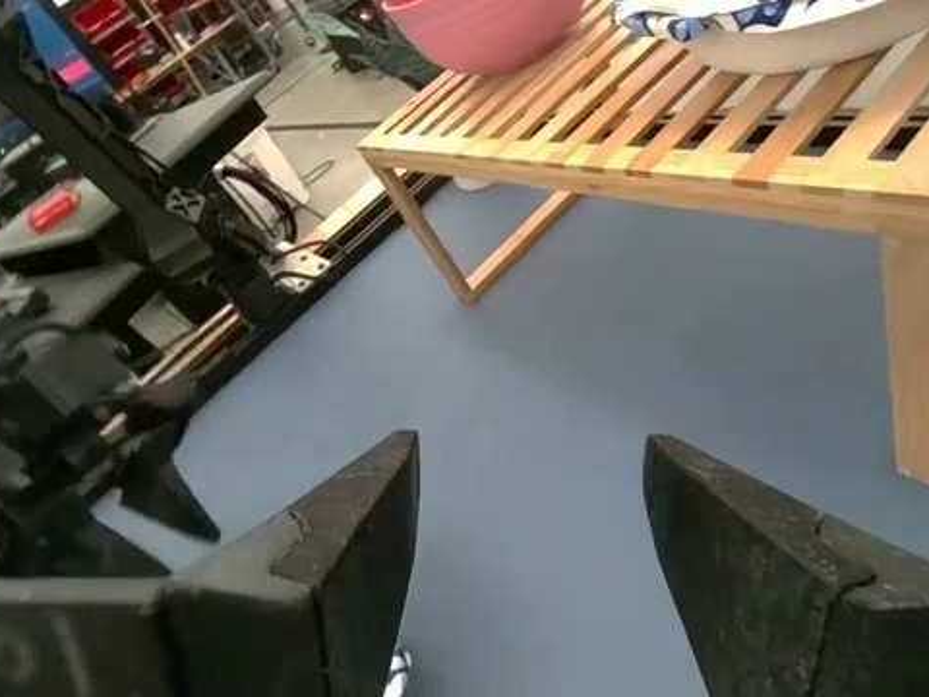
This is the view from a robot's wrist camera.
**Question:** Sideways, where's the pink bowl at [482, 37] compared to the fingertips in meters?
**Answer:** 0.011 m left.

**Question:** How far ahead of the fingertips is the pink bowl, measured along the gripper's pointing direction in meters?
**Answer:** 0.360 m.

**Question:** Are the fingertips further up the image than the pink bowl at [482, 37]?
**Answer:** No.

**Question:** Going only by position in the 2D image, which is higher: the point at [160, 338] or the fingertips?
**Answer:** The point at [160, 338].

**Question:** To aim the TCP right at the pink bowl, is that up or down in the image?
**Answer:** Up.

